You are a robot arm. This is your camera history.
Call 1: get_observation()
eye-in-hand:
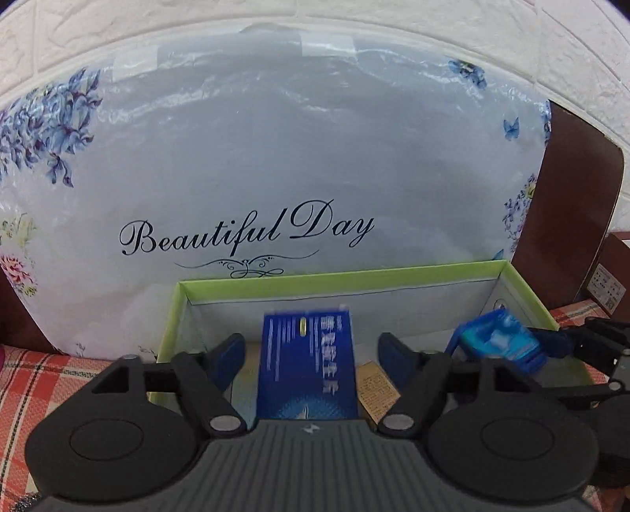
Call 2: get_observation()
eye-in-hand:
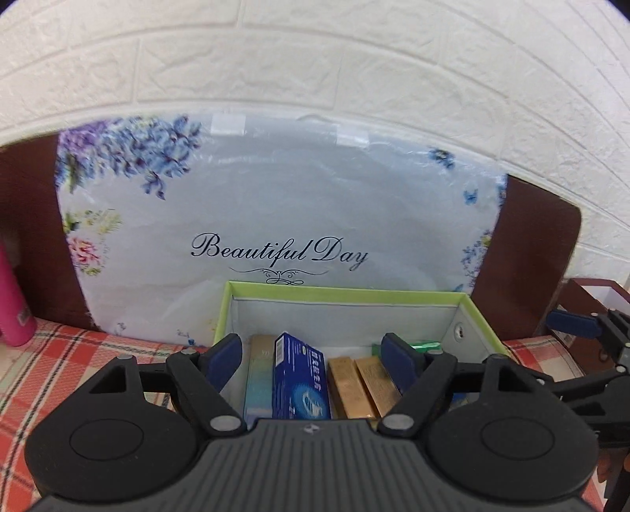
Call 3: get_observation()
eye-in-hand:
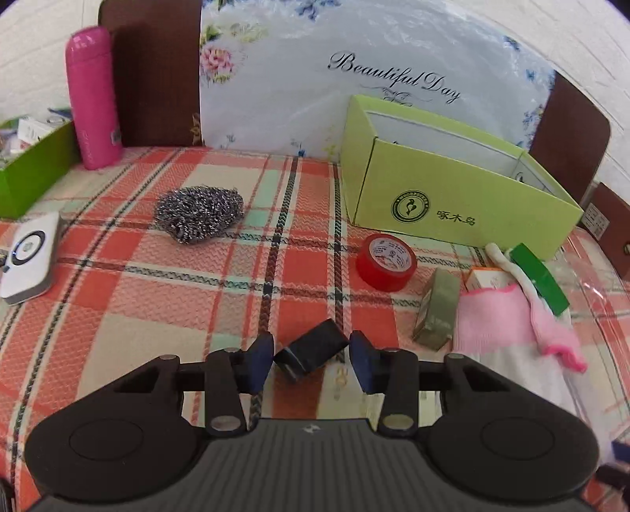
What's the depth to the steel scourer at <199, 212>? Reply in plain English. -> I'd estimate 0.196 meters.
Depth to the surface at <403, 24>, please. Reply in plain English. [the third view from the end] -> It's roughly 0.133 meters from the lens.
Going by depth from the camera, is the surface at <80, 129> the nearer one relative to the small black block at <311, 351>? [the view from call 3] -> No.
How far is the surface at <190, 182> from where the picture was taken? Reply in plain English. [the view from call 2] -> I'd say 0.236 meters.
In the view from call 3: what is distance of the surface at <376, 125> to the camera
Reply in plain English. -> That's 0.334 meters.
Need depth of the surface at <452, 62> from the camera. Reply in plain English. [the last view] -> The camera is 0.267 meters from the surface at <452, 62>.
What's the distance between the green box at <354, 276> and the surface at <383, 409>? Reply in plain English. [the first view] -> Best guess: 0.099 meters.
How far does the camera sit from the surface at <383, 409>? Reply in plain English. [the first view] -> It's roughly 0.186 meters from the lens.
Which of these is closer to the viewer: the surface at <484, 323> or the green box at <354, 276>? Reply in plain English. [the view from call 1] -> The nearer one is the surface at <484, 323>.
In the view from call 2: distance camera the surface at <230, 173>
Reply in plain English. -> 0.237 meters from the camera.
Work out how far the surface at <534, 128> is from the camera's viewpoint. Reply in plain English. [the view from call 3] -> 0.312 meters, roughly.
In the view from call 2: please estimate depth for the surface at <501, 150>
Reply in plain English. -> About 0.270 meters from the camera.
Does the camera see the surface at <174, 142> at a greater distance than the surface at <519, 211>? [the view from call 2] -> No.
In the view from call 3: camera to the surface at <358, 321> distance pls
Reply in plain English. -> That's 0.199 meters.
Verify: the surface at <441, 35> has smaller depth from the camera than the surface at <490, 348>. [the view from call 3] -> No.
